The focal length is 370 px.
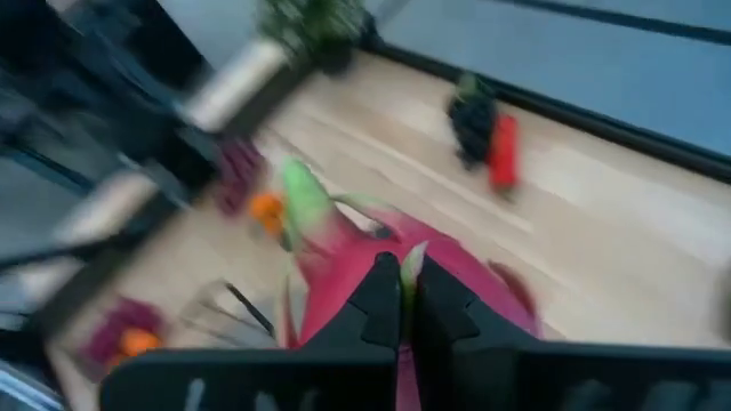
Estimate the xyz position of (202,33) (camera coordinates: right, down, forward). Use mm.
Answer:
(-922, -995, 2116)

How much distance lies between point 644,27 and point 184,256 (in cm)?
188.3

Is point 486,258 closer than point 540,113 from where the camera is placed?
Yes

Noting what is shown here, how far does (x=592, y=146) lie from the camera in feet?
1.50

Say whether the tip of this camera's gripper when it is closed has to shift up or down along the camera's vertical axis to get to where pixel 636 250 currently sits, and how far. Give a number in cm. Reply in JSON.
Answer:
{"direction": "down", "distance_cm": 2.8}

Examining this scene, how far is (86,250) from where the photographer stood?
0.55m

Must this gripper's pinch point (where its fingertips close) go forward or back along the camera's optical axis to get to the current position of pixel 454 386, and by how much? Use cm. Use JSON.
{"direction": "back", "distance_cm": 4.5}

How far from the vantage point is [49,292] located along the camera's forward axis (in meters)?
0.63

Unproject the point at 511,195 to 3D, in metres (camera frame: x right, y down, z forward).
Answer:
(0.186, -0.013, 0.463)

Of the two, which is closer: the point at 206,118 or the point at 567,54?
the point at 206,118

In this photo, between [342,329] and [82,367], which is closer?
[342,329]

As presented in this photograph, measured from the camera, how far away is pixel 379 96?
0.62 meters

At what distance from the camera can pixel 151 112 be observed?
54.5 cm

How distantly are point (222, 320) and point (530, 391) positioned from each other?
0.54 metres

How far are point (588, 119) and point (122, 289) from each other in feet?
2.43

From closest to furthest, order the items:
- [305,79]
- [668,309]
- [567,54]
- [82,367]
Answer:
[668,309] → [82,367] → [305,79] → [567,54]

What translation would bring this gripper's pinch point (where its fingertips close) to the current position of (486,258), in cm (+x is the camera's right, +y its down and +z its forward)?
(13.4, 4.3, 32.6)

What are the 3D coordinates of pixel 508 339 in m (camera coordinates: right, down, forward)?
(0.023, 0.021, 0.059)

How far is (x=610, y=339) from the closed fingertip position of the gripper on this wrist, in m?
0.36

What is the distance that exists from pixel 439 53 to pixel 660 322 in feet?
5.39

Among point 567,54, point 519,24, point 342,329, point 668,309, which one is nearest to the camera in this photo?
point 342,329

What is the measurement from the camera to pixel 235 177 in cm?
58.6

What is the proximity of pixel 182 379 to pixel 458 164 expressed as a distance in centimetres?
50.2

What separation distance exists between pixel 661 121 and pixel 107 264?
65.32 inches

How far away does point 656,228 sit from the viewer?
38.9 cm

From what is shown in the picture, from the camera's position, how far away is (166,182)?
650mm

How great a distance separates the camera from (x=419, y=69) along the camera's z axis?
0.62m
